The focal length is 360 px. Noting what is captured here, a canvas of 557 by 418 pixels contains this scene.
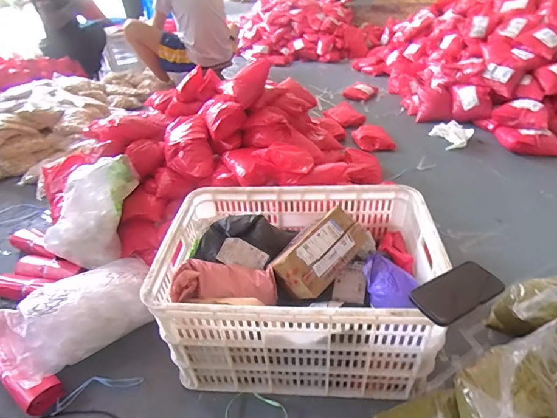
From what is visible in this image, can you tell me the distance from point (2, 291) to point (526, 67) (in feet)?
7.927

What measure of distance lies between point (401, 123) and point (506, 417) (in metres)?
1.709

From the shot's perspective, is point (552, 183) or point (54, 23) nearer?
point (552, 183)

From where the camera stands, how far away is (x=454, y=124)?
5.836 feet

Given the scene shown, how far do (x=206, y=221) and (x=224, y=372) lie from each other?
1.252ft

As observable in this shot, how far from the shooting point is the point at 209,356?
76.6cm

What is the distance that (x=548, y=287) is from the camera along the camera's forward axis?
86.4cm

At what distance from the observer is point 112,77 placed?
6.809 ft

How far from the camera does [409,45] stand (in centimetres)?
249.3

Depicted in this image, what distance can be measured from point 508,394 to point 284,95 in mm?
1159

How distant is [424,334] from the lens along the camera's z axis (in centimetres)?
66.4

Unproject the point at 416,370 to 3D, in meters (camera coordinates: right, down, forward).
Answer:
(0.286, 0.336, 0.730)

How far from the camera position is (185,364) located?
788 millimetres

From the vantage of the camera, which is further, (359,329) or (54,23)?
(54,23)

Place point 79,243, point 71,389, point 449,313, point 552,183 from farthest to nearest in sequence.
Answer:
1. point 552,183
2. point 79,243
3. point 71,389
4. point 449,313

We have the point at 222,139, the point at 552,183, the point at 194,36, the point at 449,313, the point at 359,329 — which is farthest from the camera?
the point at 194,36

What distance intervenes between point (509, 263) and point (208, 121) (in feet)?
3.595

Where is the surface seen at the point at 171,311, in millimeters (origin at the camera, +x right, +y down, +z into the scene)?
(-199, 192, 660)

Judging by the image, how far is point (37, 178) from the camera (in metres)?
1.476

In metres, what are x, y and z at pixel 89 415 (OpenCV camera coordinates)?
(-0.436, 0.476, 0.807)

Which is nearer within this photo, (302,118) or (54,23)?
(302,118)

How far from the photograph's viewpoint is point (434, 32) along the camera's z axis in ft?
7.769

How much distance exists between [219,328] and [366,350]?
11.72 inches
